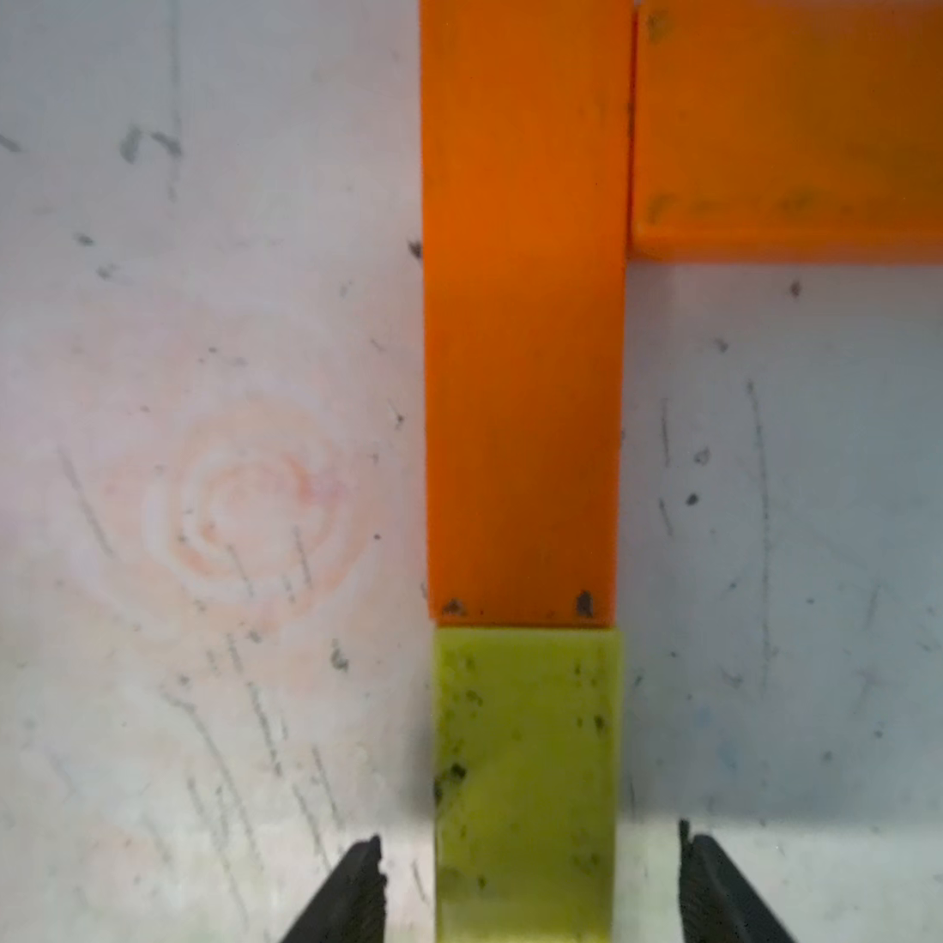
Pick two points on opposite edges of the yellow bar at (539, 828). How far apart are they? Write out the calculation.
Actual span ≈ 2.8 cm
Opposite edges: (435, 828), (615, 828)
Span in pixels = 615 - 435 = 180 px
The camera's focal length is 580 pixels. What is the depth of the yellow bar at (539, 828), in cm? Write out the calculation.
Depth = focal length * actual span / span in pixels = 580 * 2.8 / 180 = 9.0 cm
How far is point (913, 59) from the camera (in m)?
0.078
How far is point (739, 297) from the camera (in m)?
0.093
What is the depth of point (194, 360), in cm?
9.7
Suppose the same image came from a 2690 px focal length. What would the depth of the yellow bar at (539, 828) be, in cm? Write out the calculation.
Depth = focal length * actual span / span in pixels = 2690 * 2.8 / 180 = 41.8 cm
